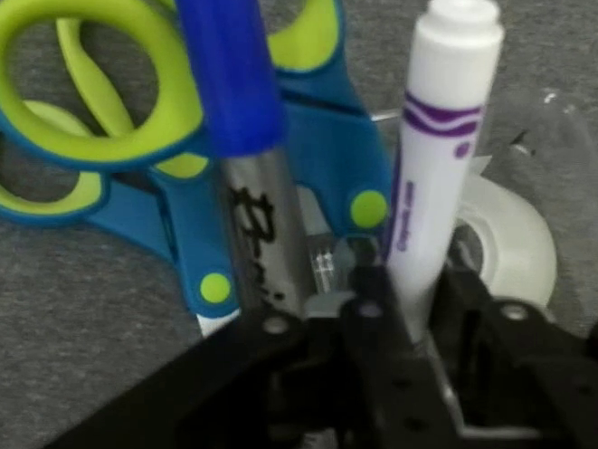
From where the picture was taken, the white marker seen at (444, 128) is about 11.7 cm away.
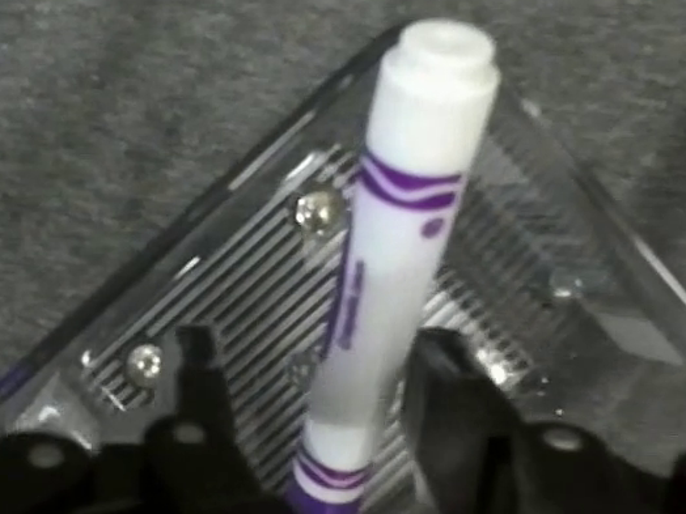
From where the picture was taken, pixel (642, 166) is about 23.4 cm away.
